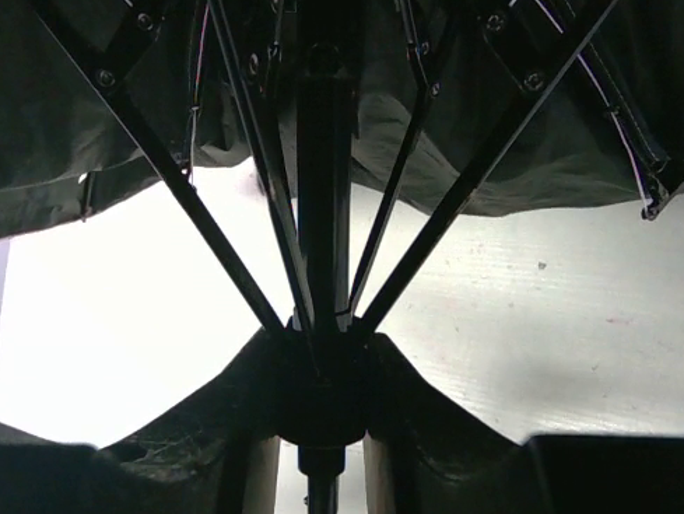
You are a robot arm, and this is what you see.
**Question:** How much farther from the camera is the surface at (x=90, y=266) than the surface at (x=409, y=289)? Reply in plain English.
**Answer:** Along the viewing axis, the surface at (x=90, y=266) lies beyond the surface at (x=409, y=289) by 14.3 cm.

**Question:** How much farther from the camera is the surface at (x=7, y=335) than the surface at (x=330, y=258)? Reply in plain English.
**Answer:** Along the viewing axis, the surface at (x=7, y=335) lies beyond the surface at (x=330, y=258) by 50.0 cm.

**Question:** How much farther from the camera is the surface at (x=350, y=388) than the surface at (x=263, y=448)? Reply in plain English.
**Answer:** Along the viewing axis, the surface at (x=350, y=388) lies beyond the surface at (x=263, y=448) by 2.0 cm.

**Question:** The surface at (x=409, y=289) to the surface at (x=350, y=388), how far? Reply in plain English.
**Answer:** Taking depth into account, the surface at (x=409, y=289) and the surface at (x=350, y=388) are 30.8 cm apart.

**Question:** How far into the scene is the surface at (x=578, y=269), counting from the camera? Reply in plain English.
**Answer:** The surface at (x=578, y=269) is at a depth of 38.1 cm.

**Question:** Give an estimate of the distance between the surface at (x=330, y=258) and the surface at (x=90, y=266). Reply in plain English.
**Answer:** distance from the surface at (x=330, y=258) to the surface at (x=90, y=266) is roughly 51.1 cm

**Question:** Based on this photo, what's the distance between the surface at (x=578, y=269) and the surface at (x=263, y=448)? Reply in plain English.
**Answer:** The straight-line distance between the surface at (x=578, y=269) and the surface at (x=263, y=448) is 32.1 cm.

